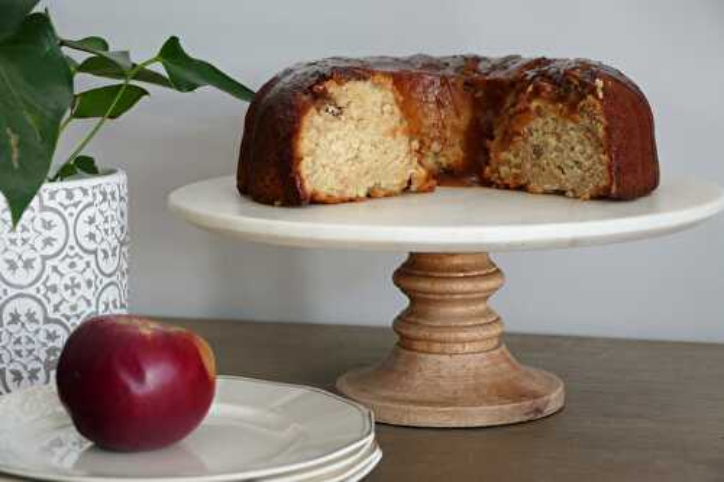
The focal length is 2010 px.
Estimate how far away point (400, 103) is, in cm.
126.6
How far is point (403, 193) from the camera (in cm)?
126.7
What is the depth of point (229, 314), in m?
1.477
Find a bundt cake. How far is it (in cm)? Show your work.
Position in the image: (446, 130)
Opposite edges: (243, 133), (652, 128)
Size in the image = sqrt((652 - 243)^2 + (133 - 128)^2) = 409 px
Real size ≈ 25.1 cm
Depth = focal length * real size / size in the image = 2010 * 25.1 / 409 = 123.4 cm
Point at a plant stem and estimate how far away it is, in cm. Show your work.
Position in the image: (109, 110)
Opposite edges: (61, 168), (154, 57)
Size in the image = sqrt((154 - 61)^2 + (168 - 57)^2) = 145 px
Real size ≈ 8.7 cm
Depth = focal length * real size / size in the image = 2010 * 8.7 / 145 = 120.6 cm
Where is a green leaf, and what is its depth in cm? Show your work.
Position in the image: (197, 73)
Opposite edges: (158, 54), (251, 99)
Size in the image = sqrt((251 - 158)^2 + (99 - 54)^2) = 103 px
Real size ≈ 6.2 cm
Depth = focal length * real size / size in the image = 2010 * 6.2 / 103 = 121.0 cm
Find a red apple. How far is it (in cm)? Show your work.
Position in the image: (135, 382)
Opposite edges: (57, 375), (213, 390)
Size in the image = sqrt((213 - 57)^2 + (390 - 375)^2) = 157 px
Real size ≈ 7.9 cm
Depth = focal length * real size / size in the image = 2010 * 7.9 / 157 = 101.1 cm
